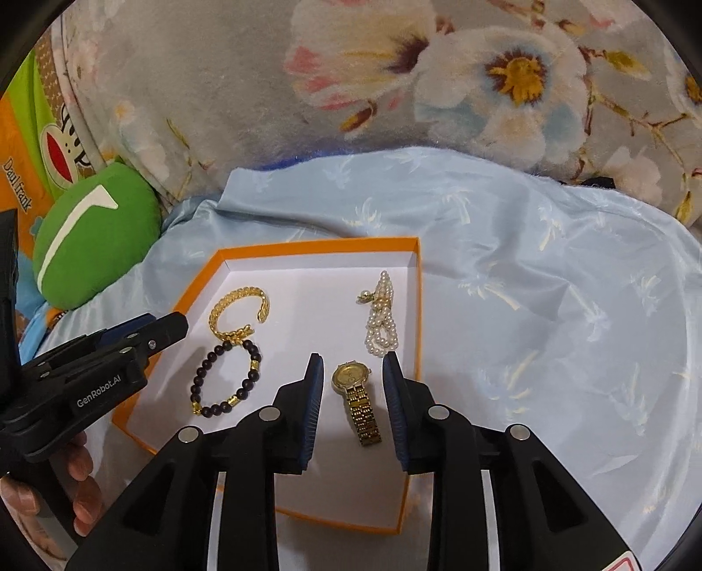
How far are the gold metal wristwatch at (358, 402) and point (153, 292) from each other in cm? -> 28.7 centimetres
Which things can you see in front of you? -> I can see a gold watch, a gold bracelet, a dark beaded bracelet, a pearl strand, a white box with an orange rim, a green cushion and some fabric.
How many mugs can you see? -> I can't see any mugs.
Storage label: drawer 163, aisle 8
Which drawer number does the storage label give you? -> The label gives drawer 163.
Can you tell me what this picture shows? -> It shows a few pieces of jewelry and a watch laid out in a shallow white box on pale blue fabric, with black gripper parts in the foreground.
